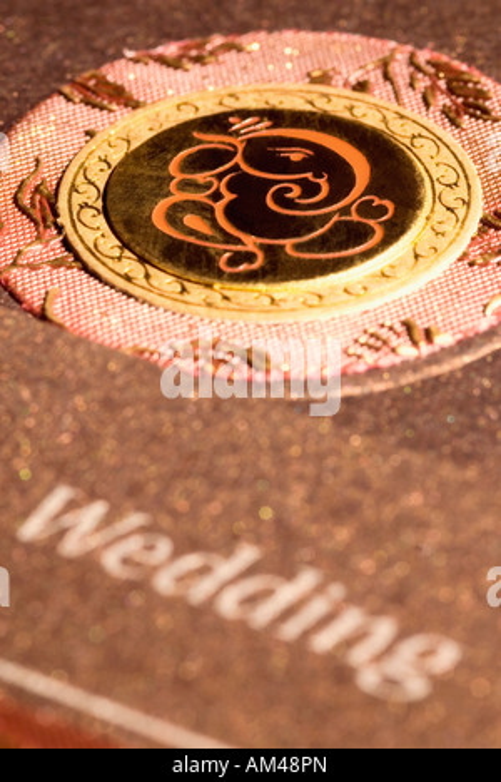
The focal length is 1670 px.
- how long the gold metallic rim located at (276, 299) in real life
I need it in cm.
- about 4.0 centimeters
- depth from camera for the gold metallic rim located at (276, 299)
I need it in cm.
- about 15.1 centimeters
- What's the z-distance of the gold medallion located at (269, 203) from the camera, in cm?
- about 16.0 centimeters
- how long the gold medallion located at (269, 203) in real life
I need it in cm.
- about 4.0 centimeters
